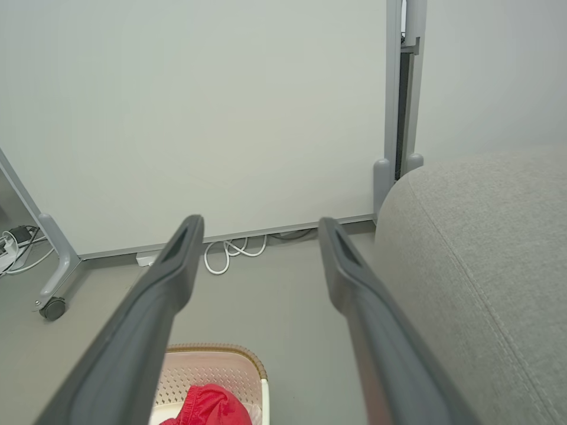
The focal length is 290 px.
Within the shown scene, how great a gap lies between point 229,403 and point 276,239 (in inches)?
20.66

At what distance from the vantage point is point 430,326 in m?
0.305

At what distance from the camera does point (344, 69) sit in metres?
0.614

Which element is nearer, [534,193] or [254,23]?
[534,193]

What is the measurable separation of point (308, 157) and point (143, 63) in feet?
1.391

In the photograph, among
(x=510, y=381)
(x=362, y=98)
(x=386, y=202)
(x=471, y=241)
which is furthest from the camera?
(x=362, y=98)

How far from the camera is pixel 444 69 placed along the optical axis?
62.1 centimetres

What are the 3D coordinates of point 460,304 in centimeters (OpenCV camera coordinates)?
(16.3, 8.5, 27.3)

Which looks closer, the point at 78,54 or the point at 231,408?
the point at 231,408

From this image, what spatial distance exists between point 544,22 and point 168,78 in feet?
2.550

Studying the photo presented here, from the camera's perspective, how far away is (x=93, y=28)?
0.544 m

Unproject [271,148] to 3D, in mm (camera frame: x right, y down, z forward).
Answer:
(-31, -156, 702)

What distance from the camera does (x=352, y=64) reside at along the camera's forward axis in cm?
61.0

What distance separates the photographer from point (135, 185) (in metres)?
0.738

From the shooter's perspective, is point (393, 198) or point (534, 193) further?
point (393, 198)

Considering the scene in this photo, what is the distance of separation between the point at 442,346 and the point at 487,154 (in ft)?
1.060

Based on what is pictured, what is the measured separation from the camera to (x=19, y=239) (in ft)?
3.547

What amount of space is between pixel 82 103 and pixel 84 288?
558 millimetres

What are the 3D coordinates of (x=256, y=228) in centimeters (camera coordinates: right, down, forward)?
(-7.9, 4.7, 83.1)

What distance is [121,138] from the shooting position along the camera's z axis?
66.8 cm

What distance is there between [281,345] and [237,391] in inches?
5.80

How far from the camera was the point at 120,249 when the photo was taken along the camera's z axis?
2.798 feet

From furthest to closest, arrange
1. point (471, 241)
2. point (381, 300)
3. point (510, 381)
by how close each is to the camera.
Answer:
point (471, 241) → point (510, 381) → point (381, 300)
